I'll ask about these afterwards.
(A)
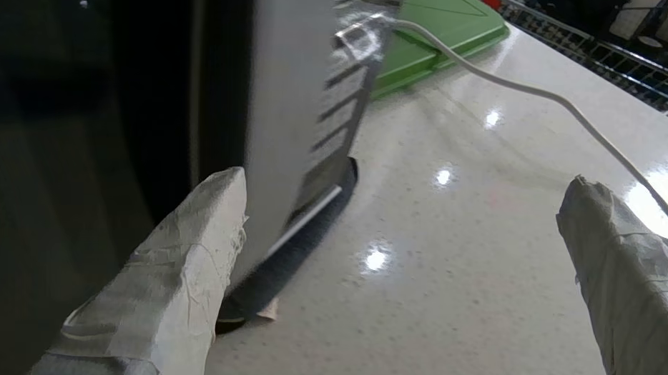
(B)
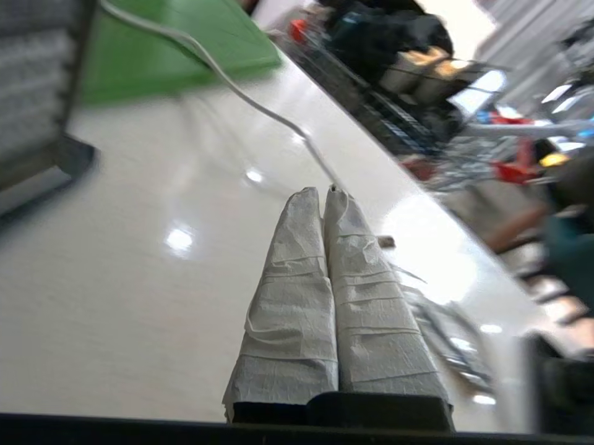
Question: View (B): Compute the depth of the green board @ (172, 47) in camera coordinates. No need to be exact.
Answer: 47 cm

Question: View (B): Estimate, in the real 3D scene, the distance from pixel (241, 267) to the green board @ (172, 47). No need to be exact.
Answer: 28 cm

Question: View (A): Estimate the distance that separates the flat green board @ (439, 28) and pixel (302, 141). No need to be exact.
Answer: 43 cm

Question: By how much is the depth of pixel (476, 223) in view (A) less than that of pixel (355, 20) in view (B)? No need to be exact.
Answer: 64 cm

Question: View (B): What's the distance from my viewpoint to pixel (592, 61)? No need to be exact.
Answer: 380 cm

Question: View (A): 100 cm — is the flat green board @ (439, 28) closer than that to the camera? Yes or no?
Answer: yes

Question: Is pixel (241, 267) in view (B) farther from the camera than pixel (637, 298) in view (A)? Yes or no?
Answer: yes

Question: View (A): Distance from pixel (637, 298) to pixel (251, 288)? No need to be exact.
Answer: 21 cm

